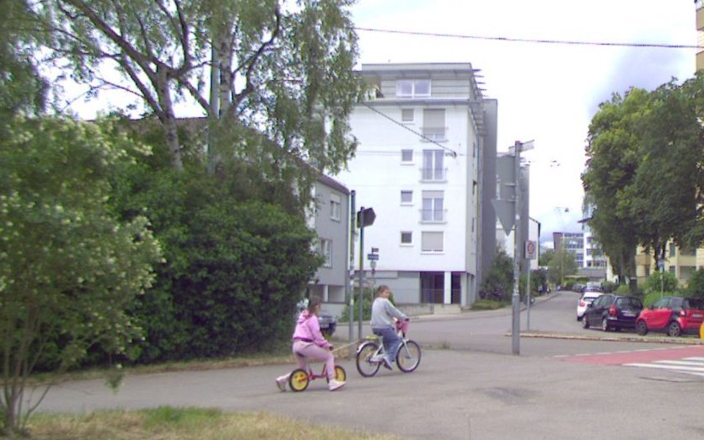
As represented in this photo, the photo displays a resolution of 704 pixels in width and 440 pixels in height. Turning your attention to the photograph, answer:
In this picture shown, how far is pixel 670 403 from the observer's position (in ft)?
29.3

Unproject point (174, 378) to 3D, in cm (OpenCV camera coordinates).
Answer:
(-249, 219, 1223)

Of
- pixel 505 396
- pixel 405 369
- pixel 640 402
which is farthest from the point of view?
pixel 405 369

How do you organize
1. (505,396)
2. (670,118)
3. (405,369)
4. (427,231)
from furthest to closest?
1. (427,231)
2. (670,118)
3. (405,369)
4. (505,396)

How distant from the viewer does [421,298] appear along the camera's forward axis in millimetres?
59763

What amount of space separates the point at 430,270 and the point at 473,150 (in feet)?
31.3

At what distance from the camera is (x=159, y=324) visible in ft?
46.5

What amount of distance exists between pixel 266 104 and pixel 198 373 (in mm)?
7729

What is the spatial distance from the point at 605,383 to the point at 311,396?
3938 mm

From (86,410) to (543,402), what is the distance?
4871 millimetres

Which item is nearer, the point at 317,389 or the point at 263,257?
the point at 317,389

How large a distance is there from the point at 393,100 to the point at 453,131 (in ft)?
15.6

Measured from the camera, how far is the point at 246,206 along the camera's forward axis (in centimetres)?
1622

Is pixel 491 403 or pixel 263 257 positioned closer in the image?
pixel 491 403

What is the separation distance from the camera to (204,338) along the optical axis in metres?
15.5

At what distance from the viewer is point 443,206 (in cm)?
5951

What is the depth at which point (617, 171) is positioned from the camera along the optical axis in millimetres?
60929

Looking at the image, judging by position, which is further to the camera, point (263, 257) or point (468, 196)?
point (468, 196)

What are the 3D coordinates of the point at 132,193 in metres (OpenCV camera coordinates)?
(-3.78, -0.42, 15.29)

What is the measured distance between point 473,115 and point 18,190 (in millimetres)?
58685

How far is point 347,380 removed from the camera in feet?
38.5

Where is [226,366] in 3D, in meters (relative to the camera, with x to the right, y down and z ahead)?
(-2.05, 2.34, 14.09)

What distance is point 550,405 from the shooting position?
8944 millimetres
